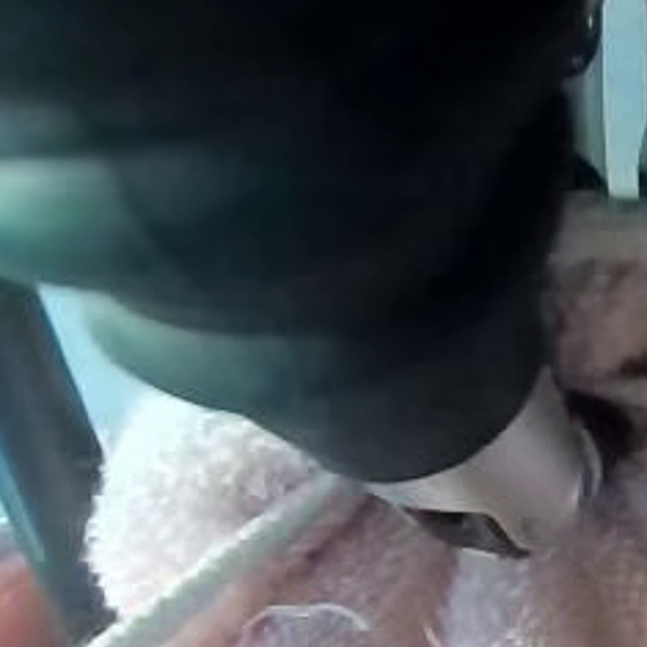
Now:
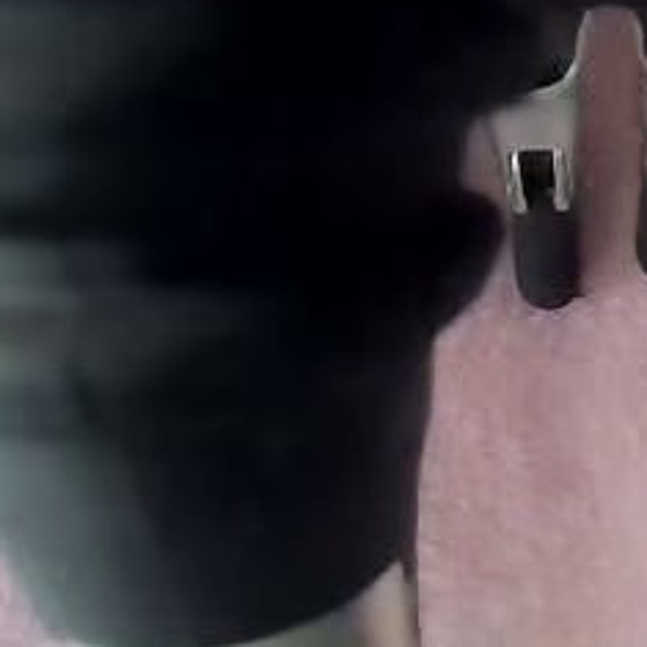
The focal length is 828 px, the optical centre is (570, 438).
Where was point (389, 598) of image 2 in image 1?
on the gripper
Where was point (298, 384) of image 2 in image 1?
on the gripper
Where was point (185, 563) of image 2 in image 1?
on the gripper
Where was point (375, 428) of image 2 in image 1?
on the gripper
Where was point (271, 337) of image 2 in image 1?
on the gripper
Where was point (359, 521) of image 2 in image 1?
on the gripper
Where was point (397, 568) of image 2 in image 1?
on the gripper
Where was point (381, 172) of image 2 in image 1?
on the gripper
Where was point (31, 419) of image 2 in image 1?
on the gripper
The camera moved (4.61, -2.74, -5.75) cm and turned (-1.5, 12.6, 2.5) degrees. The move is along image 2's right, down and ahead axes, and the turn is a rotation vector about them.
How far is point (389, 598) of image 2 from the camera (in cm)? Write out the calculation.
Same point in image 1: it moves with the camera, so can't triangulate
Depth ≈ 6.6 cm
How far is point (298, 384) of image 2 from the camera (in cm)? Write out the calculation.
Same point in image 1: it moves with the camera, so can't triangulate
Depth ≈ 5.0 cm
